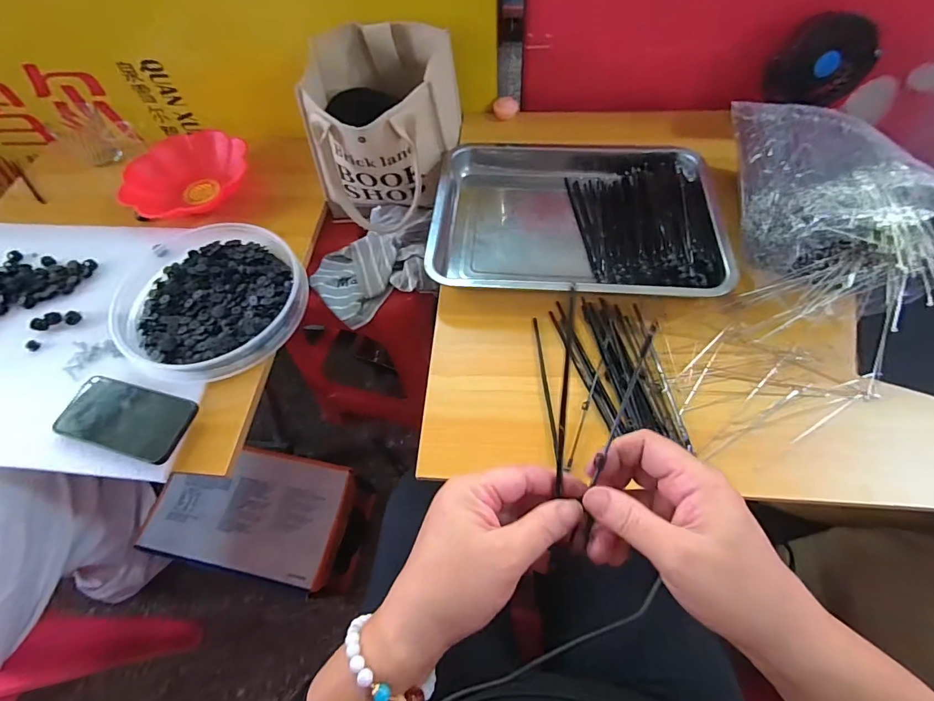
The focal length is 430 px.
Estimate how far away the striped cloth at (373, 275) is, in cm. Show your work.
Opposite edges: (310, 285), (437, 286)
True span across the view ≈ 19.0 cm
Span in pixels = √((437 − 310)² + (286 − 285)²) = 127 px
Depth = focal length × true span / span in pixels = 430 × 19.0 / 127 = 64.3 cm
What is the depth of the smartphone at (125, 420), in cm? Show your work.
Opposite edges: (71, 400), (184, 435)
True span across the view ≈ 13.8 cm
Span in pixels = √((184 − 71)² + (435 − 400)²) = 118 px
Depth = focal length × true span / span in pixels = 430 × 13.8 / 118 = 50.3 cm
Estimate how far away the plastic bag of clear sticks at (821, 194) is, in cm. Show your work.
Opposite edges: (863, 121), (863, 312)
True span across the view ≈ 21.5 cm
Span in pixels = 312 − 121 = 191 px
Depth = focal length × true span / span in pixels = 430 × 21.5 / 191 = 48.4 cm
